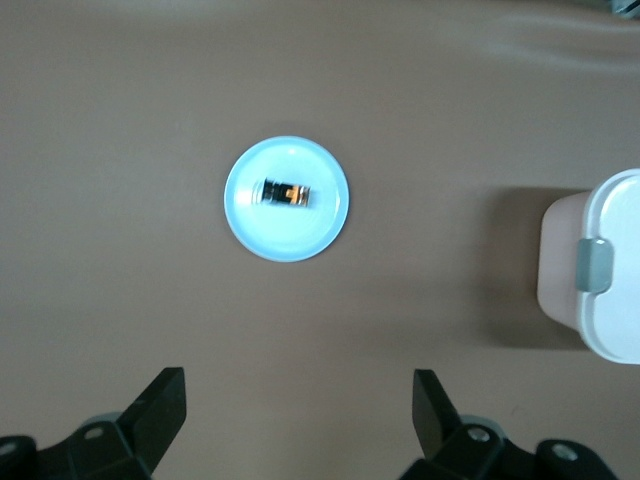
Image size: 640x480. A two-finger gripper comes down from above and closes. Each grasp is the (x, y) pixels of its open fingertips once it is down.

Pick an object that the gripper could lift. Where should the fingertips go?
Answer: [[289, 133], [289, 160]]

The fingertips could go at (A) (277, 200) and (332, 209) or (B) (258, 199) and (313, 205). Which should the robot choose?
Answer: B

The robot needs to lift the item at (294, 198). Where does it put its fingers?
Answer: [[284, 211], [289, 179]]

